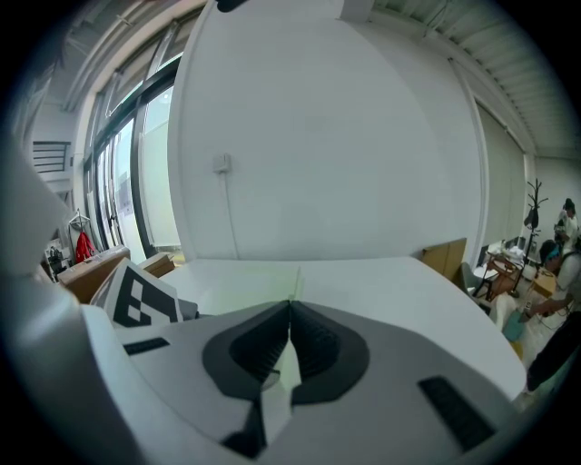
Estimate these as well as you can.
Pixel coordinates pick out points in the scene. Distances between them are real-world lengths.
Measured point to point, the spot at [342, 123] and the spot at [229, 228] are 0.76 m apart.
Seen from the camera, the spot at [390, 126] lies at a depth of 0.49 m.
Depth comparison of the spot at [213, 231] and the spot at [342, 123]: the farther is the spot at [213, 231].
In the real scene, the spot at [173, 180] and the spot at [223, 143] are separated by 0.36 m, point to point.
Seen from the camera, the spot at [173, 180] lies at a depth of 0.60 m.
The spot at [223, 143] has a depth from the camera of 0.57 m.
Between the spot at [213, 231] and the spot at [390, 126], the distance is 1.07 m.
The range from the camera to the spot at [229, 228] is 0.67 m.
